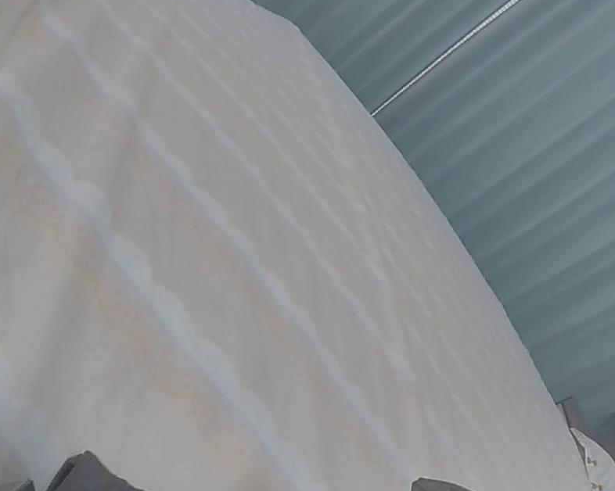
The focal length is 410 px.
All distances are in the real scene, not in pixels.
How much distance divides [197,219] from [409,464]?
0.196m

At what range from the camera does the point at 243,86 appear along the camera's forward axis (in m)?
0.389

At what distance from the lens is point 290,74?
0.596 metres

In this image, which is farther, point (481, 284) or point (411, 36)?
point (411, 36)

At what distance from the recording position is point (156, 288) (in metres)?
0.154

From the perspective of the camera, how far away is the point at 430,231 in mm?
734

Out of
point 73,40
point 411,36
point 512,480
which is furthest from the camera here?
point 411,36

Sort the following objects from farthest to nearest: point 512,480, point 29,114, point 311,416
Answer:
point 512,480, point 311,416, point 29,114

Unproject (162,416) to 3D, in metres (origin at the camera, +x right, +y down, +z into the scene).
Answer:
(-0.048, 0.058, 0.123)

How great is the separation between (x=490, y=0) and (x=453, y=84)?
284mm

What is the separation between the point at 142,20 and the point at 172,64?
0.197ft

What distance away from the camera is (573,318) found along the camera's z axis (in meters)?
1.329

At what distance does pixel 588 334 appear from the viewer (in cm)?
132.7

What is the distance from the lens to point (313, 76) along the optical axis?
733mm

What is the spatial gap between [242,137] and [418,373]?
0.234m

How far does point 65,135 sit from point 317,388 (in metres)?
0.174

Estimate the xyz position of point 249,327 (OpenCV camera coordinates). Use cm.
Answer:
(-2.7, 3.8, 18.8)

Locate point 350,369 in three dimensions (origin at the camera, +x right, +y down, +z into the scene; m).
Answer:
(0.028, 0.074, 0.240)

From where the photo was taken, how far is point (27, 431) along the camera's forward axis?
0.085 metres

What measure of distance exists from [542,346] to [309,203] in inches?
55.70

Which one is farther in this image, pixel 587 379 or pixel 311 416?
pixel 587 379

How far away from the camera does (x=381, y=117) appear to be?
131.3cm
